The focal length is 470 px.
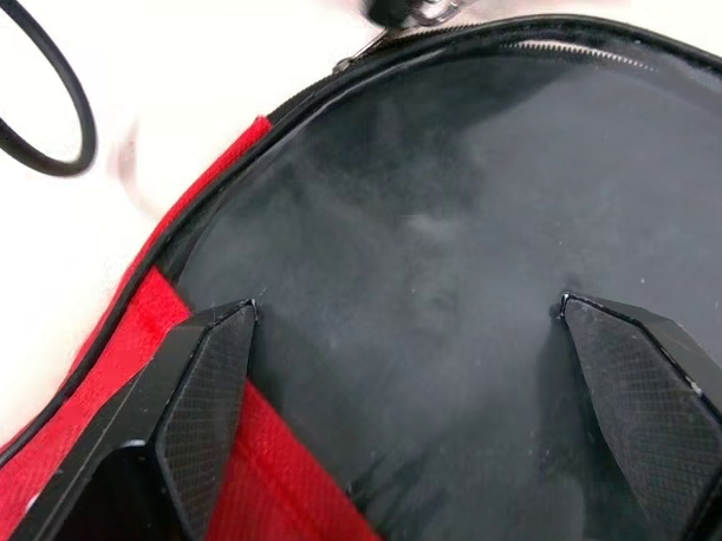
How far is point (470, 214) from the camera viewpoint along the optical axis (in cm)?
11.8

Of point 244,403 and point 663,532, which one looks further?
point 244,403

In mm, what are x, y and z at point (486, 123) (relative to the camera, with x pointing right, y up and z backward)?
(34, 40, -127)

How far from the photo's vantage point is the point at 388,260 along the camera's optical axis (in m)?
0.113

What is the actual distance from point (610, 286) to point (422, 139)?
6.0 cm

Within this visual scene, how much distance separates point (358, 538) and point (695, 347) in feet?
0.210

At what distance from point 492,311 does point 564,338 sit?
1.7 centimetres

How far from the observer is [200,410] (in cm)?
7.1

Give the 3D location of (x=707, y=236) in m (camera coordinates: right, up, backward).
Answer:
(0.084, 0.008, -0.112)

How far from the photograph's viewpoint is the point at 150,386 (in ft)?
0.217

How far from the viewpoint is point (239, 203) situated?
0.115 meters

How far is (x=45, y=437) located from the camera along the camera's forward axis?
0.297 ft

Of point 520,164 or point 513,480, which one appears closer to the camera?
point 513,480

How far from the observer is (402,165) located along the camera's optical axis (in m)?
0.123

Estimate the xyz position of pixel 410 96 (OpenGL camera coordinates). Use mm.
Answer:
(14, 48, -129)

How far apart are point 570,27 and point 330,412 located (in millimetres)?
126

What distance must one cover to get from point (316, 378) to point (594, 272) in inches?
2.78

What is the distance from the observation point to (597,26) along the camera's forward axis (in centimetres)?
13.3

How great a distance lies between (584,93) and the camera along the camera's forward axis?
5.13 inches
